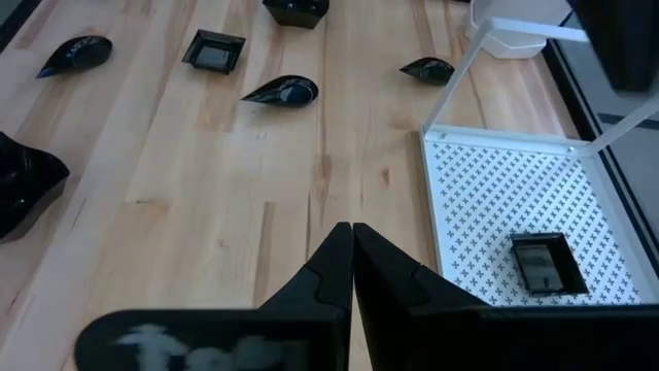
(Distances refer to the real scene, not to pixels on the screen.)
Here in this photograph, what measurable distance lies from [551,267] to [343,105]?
0.28 m

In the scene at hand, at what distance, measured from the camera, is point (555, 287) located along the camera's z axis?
0.32m

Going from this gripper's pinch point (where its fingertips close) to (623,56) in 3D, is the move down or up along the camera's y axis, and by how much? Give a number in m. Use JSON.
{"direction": "up", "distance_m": 0.073}

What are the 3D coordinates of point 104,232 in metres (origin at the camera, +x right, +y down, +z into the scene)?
(-0.198, 0.042, 0.297)

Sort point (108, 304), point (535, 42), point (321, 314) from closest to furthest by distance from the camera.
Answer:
point (321, 314) < point (108, 304) < point (535, 42)

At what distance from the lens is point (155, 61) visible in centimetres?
40.9

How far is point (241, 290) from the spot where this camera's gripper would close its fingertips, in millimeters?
211

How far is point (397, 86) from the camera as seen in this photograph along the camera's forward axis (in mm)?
446

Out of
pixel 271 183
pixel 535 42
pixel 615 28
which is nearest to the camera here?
pixel 615 28

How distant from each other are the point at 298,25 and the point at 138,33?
0.21 m

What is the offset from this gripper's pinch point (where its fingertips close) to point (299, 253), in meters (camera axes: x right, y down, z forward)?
(-0.036, 0.044, 0.203)

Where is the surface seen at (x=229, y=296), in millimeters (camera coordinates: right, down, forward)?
(-83, 94, 285)

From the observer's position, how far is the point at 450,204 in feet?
1.18

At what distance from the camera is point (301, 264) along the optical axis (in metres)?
0.31

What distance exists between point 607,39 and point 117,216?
0.36 metres

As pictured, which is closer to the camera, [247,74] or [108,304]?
[108,304]

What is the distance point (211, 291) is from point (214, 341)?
0.27 meters

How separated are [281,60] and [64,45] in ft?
0.82

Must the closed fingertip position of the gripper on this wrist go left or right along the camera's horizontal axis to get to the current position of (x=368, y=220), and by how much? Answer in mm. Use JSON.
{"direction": "right", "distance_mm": 31}

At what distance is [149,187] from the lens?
1.066 feet

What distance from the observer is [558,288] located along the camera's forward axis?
0.32 metres

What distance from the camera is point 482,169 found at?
0.39 m

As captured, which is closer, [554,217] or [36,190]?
[36,190]

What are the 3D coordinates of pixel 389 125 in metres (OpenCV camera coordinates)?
(0.077, -0.073, 0.408)

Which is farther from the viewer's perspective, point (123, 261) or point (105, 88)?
point (105, 88)

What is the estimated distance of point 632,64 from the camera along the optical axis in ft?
0.46

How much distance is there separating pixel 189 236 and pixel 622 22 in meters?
0.32
